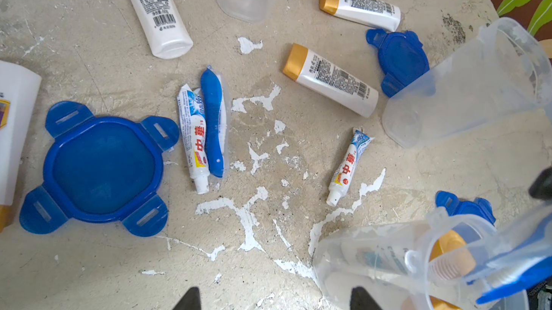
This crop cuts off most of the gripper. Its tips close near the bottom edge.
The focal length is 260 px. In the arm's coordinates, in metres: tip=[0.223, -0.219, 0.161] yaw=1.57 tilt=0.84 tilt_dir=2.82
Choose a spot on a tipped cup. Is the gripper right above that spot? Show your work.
Tipped cup: at (465, 84)
Spot straight below the gripper: (220, 271)
Offset right in the picture ≈ 0.195 m
Offset up in the picture ≈ 0.152 m
Picture right, in the arm's axes = (cos(yaw), sin(yaw)) = (cos(1.57), sin(1.57)) = (0.001, 1.000)
Picture up, in the arm's axes = (-sin(yaw), cos(yaw)) = (-1.000, 0.001)
Move = offset right · picture right + offset up · picture up = 0.195 · (0.001, 1.000) + 0.152 · (-1.000, 0.001) = (-0.152, 0.195) m
Target = tip + move = (0.223, -0.219) + (-0.152, 0.195) = (0.071, -0.024) m
Distance to move = √((-0.152)² + 0.195²) = 0.247 m
Lined up (within 0.02 m)? 0.247 ≥ 0.02, so no
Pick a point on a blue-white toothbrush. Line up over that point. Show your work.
Blue-white toothbrush: at (528, 273)
Spot straight below the gripper: (220, 271)
Offset right in the picture ≈ 0.118 m
Offset up in the picture ≈ 0.008 m
Picture right, in the arm's axes = (cos(yaw), sin(yaw)) = (cos(1.57), sin(1.57)) = (0.001, 1.000)
Picture up, in the arm's axes = (-sin(yaw), cos(yaw)) = (-1.000, 0.001)
Move = offset right · picture right + offset up · picture up = 0.118 · (0.001, 1.000) + 0.008 · (-1.000, 0.001) = (-0.008, 0.118) m
Target = tip + move = (0.223, -0.219) + (-0.008, 0.118) = (0.215, -0.101) m
Distance to move = √((-0.008)² + 0.118²) = 0.118 m
Already lined up (within 0.02 m)? 0.118 ≥ 0.02, so no
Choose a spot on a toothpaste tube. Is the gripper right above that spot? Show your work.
Toothpaste tube: at (196, 139)
Spot straight below the gripper: (220, 271)
Offset right in the picture ≈ -0.032 m
Offset up in the picture ≈ 0.108 m
Picture right, in the arm's axes = (cos(yaw), sin(yaw)) = (cos(1.57), sin(1.57)) = (0.001, 1.000)
Picture up, in the arm's axes = (-sin(yaw), cos(yaw)) = (-1.000, 0.001)
Move = offset right · picture right + offset up · picture up = -0.032 · (0.001, 1.000) + 0.108 · (-1.000, 0.001) = (-0.108, -0.032) m
Target = tip + move = (0.223, -0.219) + (-0.108, -0.032) = (0.115, -0.251) m
Distance to move = √((-0.108)² + (-0.032)²) = 0.113 m
Lined up (within 0.02 m)? 0.113 ≥ 0.02, so no
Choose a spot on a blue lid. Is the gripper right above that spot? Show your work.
Blue lid: at (103, 167)
Spot straight below the gripper: (220, 271)
Offset right in the picture ≈ -0.104 m
Offset up in the picture ≈ 0.080 m
Picture right, in the arm's axes = (cos(yaw), sin(yaw)) = (cos(1.57), sin(1.57)) = (0.001, 1.000)
Picture up, in the arm's axes = (-sin(yaw), cos(yaw)) = (-1.000, 0.001)
Move = offset right · picture right + offset up · picture up = -0.104 · (0.001, 1.000) + 0.080 · (-1.000, 0.001) = (-0.080, -0.104) m
Target = tip + move = (0.223, -0.219) + (-0.080, -0.104) = (0.143, -0.323) m
Distance to move = √((-0.080)² + (-0.104)²) = 0.131 m
Lined up (within 0.02 m)? 0.131 ≥ 0.02, so no
